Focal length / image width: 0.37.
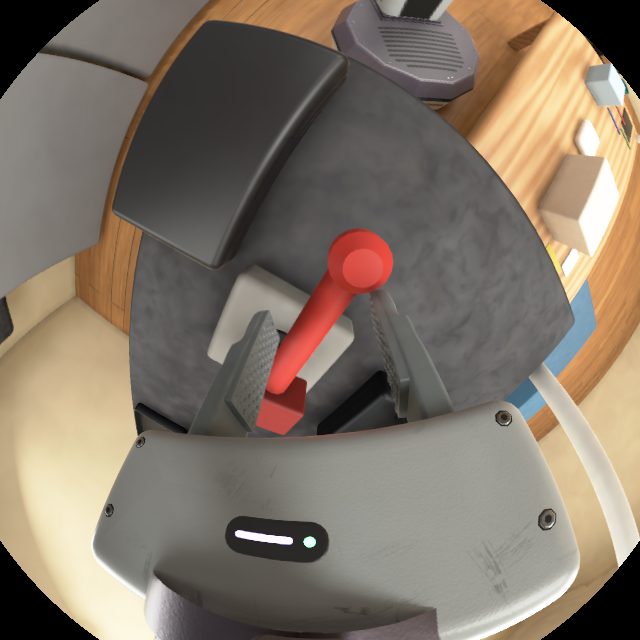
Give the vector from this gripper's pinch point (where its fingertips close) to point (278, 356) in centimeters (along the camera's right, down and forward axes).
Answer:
(-3.0, 3.1, 1.1)

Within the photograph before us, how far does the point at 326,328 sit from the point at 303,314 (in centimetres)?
1.6

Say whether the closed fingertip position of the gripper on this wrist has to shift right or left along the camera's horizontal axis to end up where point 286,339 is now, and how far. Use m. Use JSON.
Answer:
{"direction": "left", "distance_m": 0.023}

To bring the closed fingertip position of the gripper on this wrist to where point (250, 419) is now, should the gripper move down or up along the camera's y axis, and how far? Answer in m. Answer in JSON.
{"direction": "down", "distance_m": 0.047}

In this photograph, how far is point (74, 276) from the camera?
99.9 cm

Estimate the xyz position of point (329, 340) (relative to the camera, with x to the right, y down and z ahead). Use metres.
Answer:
(0.009, 0.020, 0.229)

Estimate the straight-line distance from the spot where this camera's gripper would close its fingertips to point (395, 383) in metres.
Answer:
0.078

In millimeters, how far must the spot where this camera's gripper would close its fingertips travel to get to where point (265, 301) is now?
82

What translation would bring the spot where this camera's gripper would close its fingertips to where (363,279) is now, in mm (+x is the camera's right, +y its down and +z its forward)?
(20, -14, -34)

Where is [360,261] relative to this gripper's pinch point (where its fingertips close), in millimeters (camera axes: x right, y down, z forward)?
(18, -22, -38)

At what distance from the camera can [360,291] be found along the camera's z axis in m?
0.121

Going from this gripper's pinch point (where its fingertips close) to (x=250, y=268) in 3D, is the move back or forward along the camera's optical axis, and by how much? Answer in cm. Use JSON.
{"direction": "forward", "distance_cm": 6.9}

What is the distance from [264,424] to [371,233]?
164 mm

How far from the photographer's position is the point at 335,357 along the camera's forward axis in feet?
0.791

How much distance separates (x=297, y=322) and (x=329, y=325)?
0.80 inches

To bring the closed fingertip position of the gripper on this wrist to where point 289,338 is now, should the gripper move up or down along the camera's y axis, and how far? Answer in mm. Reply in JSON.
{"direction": "down", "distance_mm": 18}

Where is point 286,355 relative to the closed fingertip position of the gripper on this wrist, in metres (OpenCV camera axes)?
(-0.023, 0.030, 0.006)

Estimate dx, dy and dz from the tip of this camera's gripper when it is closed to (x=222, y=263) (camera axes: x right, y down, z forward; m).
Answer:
(-0.086, -0.043, 0.042)

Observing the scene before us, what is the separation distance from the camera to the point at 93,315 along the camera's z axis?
1.118 metres

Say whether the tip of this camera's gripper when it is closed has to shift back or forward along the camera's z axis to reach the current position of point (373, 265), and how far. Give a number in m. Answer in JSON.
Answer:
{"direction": "back", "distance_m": 0.038}
